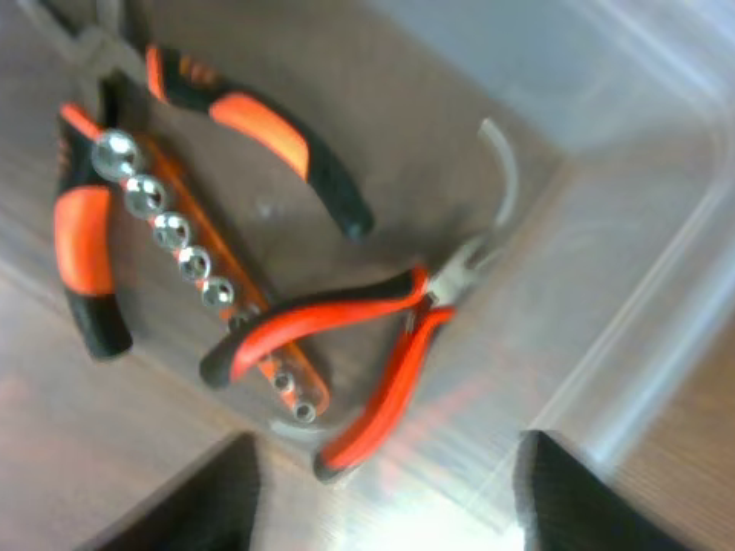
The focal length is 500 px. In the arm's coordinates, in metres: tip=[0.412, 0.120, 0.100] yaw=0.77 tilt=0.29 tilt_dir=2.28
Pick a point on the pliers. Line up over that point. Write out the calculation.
Pliers: at (412, 293)
Spot straight below the gripper: (382, 325)
Error right in the image ~ 0.010 m
Error up in the image ~ 0.016 m
Image right, in the arm's axes = (cos(yaw), sin(yaw)) = (cos(0.77), sin(0.77)) = (0.718, 0.696)
Image up, in the arm's axes = (-sin(yaw), cos(yaw)) = (-0.696, 0.718)
Move = error right * image right + error up * image up = 0.010 * (0.718, 0.696) + 0.016 * (-0.696, 0.718) = (-0.004, 0.018) m
New position = tip + move = (0.412, 0.120) + (-0.004, 0.018) = (0.408, 0.138) m
Distance to move = sqrt((-0.004)**2 + 0.018**2) = 0.018 m
Lined up already (within 0.02 m)? 0.018 < 0.02, so yes
